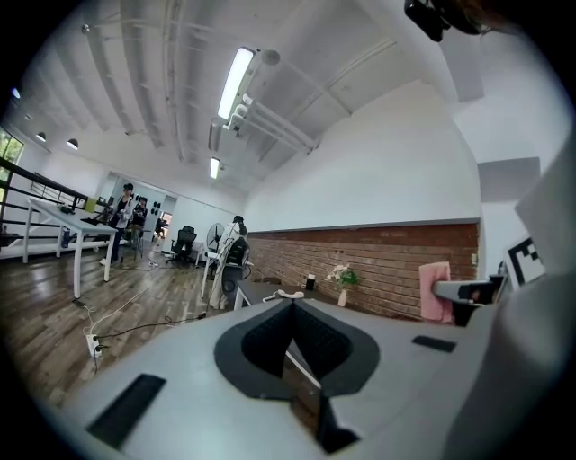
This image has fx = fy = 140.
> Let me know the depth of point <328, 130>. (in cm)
179.4 cm.
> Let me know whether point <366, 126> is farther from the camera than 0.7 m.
Yes.
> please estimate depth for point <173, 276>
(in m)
I'd estimate 2.306 m.
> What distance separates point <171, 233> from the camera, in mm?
Somewhere near 3619 mm.
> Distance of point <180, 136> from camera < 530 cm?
Yes.
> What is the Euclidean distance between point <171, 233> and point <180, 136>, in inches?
Close to 116.5 in.
